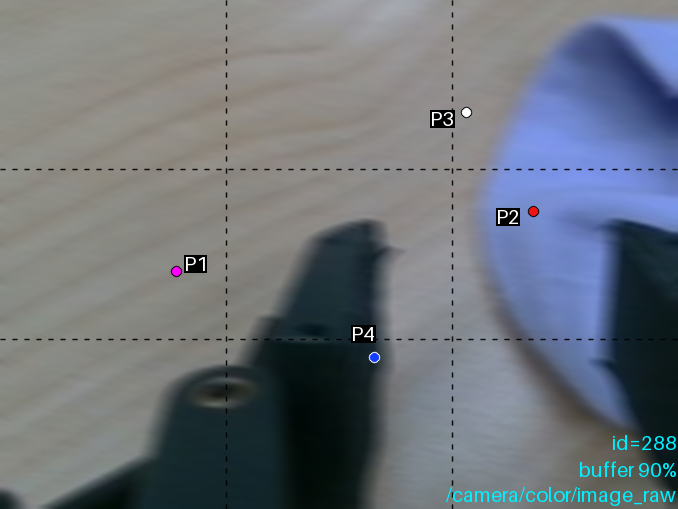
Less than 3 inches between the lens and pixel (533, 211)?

no

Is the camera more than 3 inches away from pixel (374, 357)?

yes

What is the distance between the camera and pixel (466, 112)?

approx. 6.0 inches

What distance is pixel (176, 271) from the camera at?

approx. 5.5 inches

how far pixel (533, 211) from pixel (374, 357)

approx. 2.0 inches

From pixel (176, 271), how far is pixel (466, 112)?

approx. 2.8 inches

